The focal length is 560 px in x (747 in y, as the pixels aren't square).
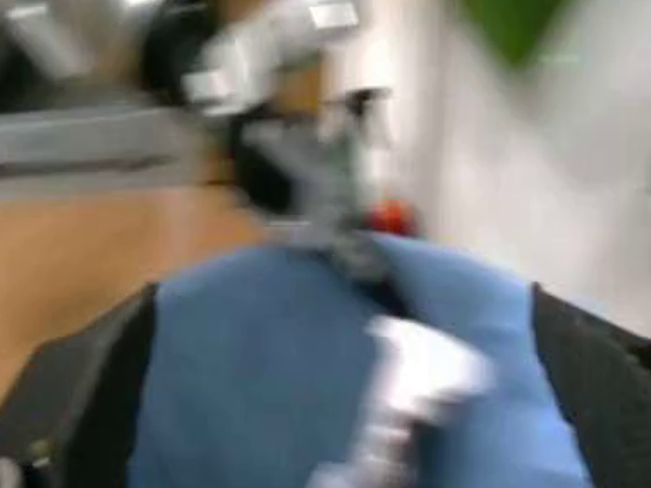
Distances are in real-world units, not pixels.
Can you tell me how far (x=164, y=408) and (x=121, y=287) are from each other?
0.638 meters

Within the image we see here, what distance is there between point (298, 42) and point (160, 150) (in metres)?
0.994

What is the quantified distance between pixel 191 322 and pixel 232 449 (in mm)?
63

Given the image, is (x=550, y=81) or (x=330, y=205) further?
(x=550, y=81)

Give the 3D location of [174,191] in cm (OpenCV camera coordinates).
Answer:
(-31.4, -7.9, 113.7)

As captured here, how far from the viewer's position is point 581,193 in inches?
21.63

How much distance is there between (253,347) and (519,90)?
0.357 m

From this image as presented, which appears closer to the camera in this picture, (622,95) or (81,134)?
(622,95)

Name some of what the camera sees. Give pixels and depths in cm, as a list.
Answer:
- blue bag (256, 361): 31.9 cm
- white scrap (419, 380): 28.9 cm

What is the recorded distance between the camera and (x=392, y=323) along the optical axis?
322 mm

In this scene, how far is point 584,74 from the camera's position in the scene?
1.660 ft

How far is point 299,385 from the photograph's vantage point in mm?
328

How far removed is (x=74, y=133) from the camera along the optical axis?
117.6cm

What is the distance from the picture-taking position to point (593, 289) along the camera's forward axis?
581 mm

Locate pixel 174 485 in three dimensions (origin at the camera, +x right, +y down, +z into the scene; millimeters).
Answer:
(-85, 101, 296)

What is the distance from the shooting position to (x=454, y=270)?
30.3 cm

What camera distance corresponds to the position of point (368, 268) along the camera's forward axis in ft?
1.042

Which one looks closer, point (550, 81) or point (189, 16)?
point (189, 16)
